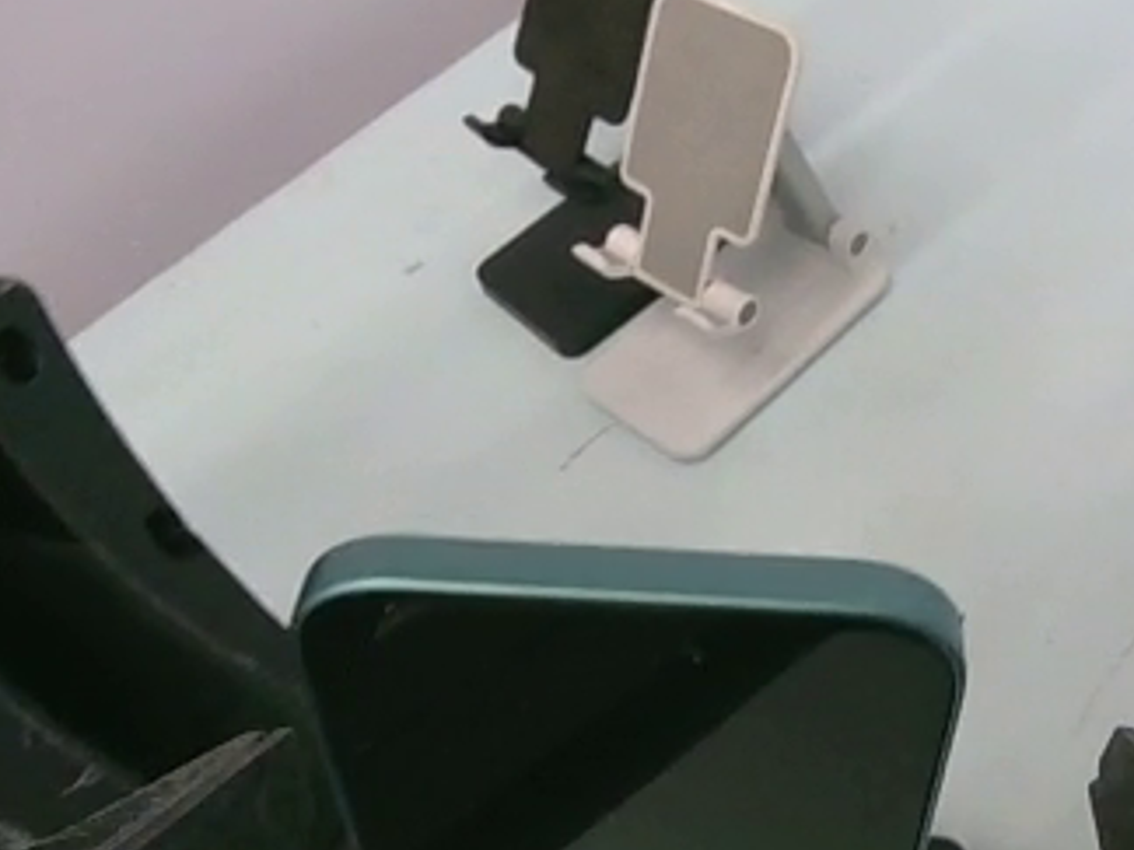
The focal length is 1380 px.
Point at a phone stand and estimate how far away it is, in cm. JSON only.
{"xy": [705, 218], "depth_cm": 44.8}
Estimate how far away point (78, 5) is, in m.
0.590
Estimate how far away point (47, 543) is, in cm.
18.4
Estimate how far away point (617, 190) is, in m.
0.485
